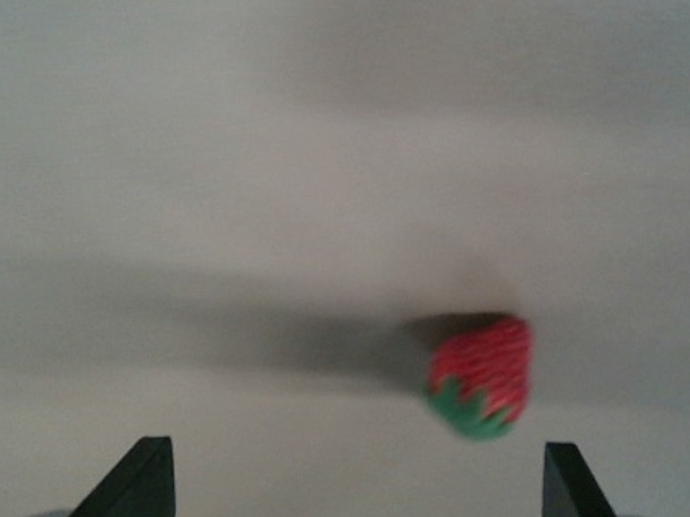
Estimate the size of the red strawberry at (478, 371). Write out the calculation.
True size ≈ 3.2 cm
Edge pixels: (474, 436), (481, 329)
Apparent size = √((481 - 474)² + (436 - 329)²) = 107 px
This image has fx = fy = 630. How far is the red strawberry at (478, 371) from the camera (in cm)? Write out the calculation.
Distance = focal length × true size / apparent size = 630 × 3.2 / 107 = 18.8 cm
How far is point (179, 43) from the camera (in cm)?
16.6
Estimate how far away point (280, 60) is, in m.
0.17
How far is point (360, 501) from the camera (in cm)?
23.0
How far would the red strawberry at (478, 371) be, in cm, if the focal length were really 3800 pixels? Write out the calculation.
Distance = focal length × true size / apparent size = 3800 × 3.2 / 107 = 113.6 cm
